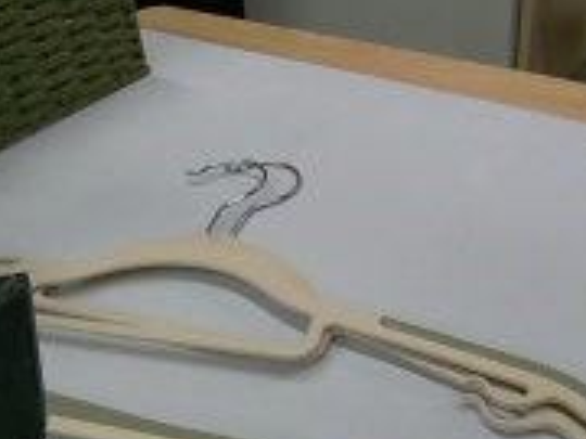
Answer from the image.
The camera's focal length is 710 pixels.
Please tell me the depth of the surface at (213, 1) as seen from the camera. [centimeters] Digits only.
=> 159.2
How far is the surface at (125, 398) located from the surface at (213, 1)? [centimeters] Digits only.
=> 141.9
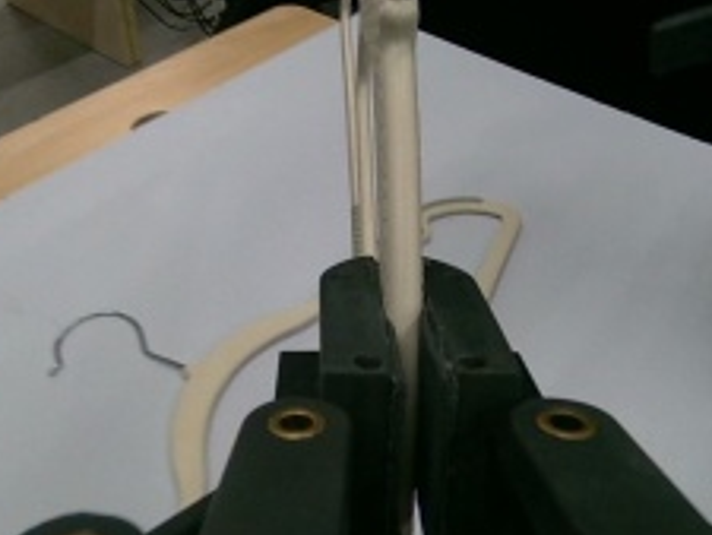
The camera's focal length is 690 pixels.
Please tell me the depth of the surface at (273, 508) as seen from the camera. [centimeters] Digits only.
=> 5.9
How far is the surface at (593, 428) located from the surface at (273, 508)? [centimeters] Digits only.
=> 3.4
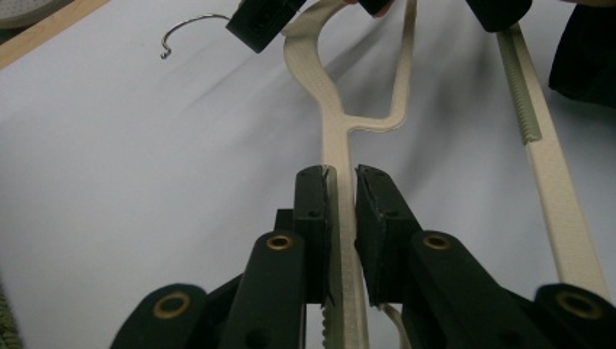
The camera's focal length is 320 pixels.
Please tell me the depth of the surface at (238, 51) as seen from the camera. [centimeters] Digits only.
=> 26.1
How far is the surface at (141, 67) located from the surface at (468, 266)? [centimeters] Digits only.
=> 29.6
